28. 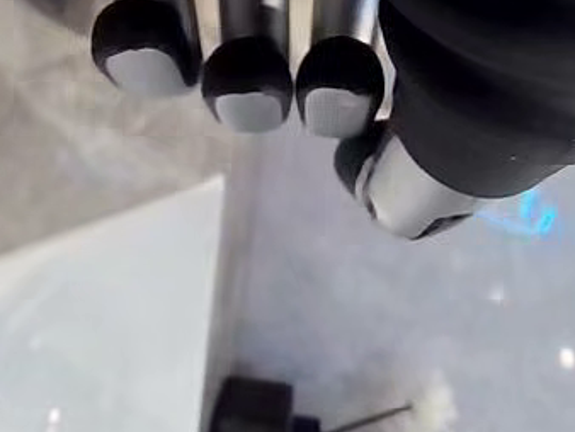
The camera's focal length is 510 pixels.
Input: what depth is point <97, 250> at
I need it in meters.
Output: 0.208 m
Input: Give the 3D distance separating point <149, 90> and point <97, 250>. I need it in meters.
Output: 0.111 m
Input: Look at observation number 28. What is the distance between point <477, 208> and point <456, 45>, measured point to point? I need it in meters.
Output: 0.044 m
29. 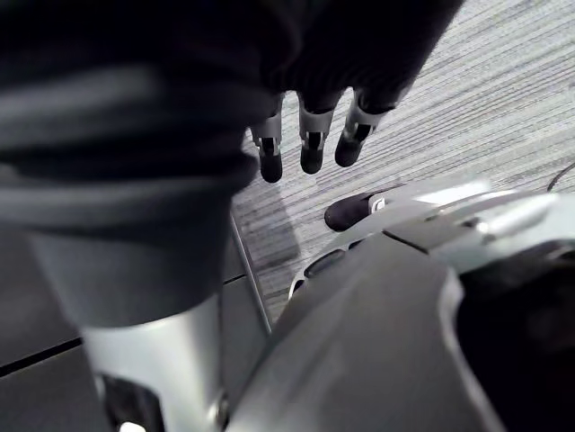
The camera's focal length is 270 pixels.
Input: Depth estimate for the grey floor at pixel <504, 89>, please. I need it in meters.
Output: 0.481 m
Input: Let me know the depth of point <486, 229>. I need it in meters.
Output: 0.112 m
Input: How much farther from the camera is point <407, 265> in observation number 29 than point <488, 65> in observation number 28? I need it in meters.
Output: 0.039 m
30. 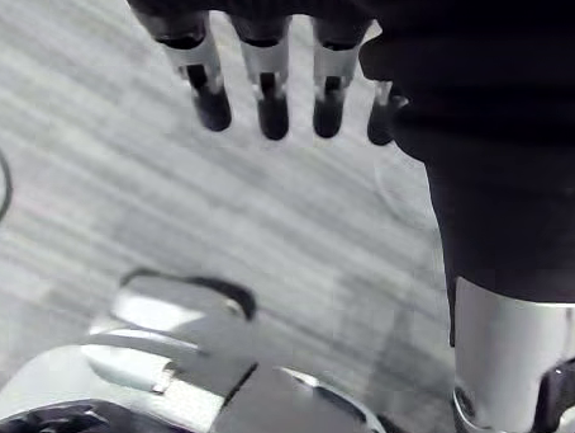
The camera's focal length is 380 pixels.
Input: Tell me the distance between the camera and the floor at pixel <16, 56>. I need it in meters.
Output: 0.563 m
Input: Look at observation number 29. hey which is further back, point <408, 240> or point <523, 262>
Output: Point <408, 240>
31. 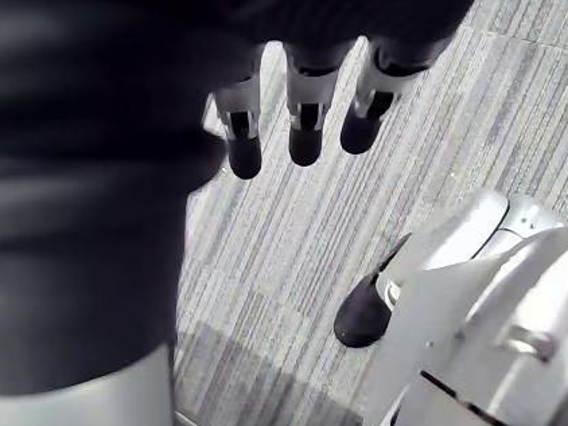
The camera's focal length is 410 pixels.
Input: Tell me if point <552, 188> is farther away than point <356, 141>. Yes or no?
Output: Yes
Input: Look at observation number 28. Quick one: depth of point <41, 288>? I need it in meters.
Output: 0.205 m
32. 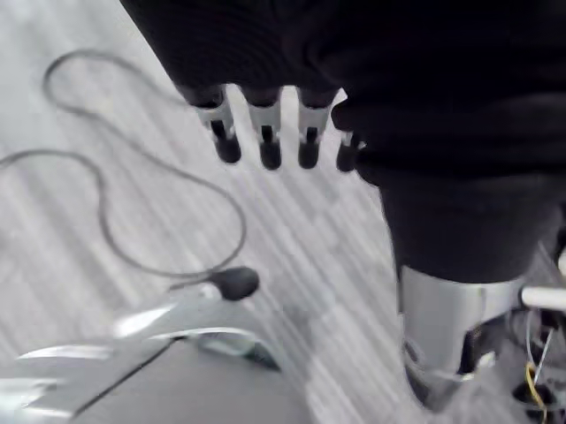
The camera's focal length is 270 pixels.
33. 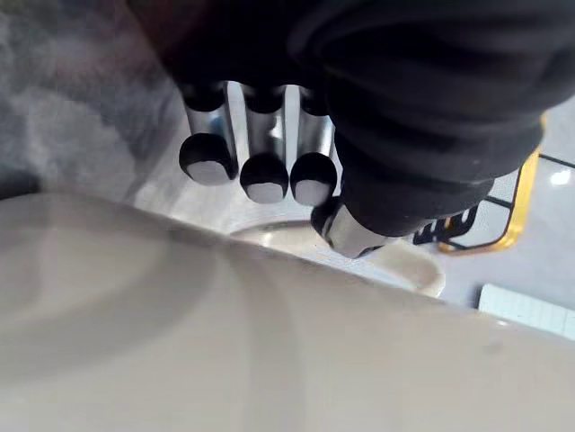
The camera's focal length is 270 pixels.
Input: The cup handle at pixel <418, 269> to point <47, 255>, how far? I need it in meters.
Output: 0.137 m
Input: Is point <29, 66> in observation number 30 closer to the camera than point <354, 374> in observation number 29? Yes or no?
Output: No
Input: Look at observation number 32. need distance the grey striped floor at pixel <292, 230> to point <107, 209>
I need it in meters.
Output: 0.398 m
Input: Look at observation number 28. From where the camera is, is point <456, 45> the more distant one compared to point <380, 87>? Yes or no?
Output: No
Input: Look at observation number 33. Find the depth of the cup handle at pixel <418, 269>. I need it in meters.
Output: 0.131 m
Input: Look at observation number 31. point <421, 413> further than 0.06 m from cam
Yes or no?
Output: Yes
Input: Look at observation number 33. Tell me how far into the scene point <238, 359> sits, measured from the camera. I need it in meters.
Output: 0.049 m
